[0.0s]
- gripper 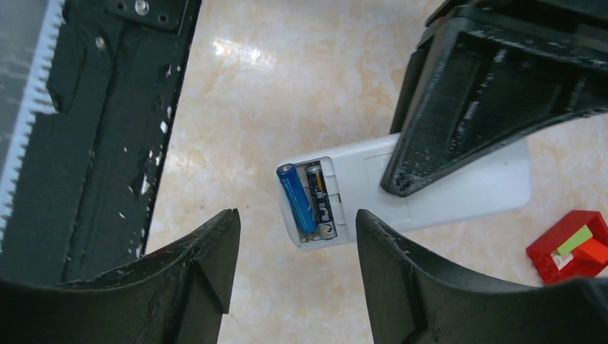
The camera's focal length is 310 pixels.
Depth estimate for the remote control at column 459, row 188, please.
About 6.2 in

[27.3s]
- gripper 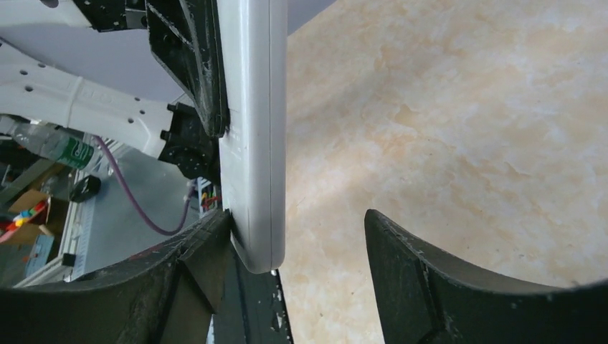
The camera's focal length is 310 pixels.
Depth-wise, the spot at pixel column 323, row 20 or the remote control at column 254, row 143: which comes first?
The remote control at column 254, row 143

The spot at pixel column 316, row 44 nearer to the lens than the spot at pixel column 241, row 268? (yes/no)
No

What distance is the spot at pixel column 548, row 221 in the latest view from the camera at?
About 11.5 in

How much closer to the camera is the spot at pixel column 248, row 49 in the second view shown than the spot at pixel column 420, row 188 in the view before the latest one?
2.1 in

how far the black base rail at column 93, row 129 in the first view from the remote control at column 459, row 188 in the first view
About 12.6 in

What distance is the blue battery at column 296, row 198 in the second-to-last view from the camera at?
About 6.6 in

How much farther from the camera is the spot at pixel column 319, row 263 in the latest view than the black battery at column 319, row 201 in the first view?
8.9 in

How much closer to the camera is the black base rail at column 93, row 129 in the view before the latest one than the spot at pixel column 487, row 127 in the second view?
2.3 in

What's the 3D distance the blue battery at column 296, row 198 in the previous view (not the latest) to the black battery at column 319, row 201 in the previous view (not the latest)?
About 0.5 in

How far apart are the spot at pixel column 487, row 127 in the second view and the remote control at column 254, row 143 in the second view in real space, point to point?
About 13.3 in

